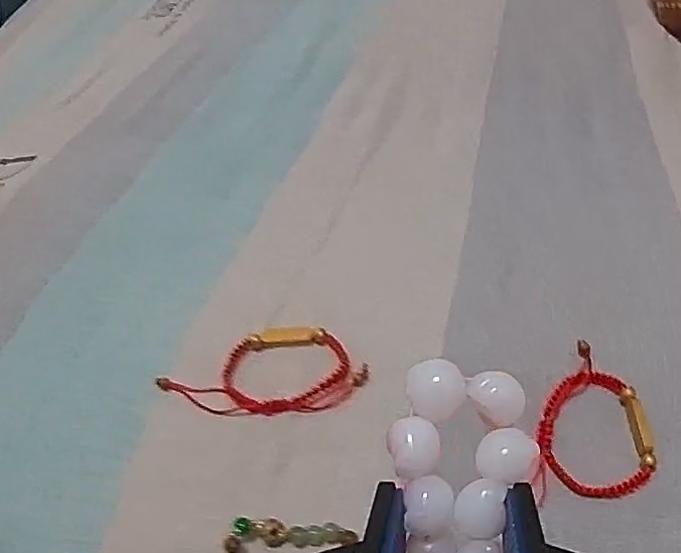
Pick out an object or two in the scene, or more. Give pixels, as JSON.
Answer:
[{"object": "pale pink bead bracelet", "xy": [459, 493]}]

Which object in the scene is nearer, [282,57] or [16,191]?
[16,191]

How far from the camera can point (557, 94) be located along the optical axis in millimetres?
538

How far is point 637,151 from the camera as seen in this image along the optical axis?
0.45 metres

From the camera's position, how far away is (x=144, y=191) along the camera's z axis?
20.10 inches

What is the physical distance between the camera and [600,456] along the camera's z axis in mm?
256

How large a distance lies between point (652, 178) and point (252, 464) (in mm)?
345

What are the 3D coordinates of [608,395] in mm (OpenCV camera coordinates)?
(131, 57, 280)

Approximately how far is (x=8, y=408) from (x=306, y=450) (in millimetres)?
205

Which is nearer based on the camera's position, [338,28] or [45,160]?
[45,160]

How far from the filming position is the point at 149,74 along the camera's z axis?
2.430 ft

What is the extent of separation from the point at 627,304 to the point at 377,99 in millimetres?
334

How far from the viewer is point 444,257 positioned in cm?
37.9

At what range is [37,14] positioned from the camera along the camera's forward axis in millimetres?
1048

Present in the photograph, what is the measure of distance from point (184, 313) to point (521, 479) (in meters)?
0.30

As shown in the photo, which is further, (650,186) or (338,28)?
(338,28)

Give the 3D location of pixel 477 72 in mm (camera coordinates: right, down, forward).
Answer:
(130, -208, 592)

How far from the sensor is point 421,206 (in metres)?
0.43
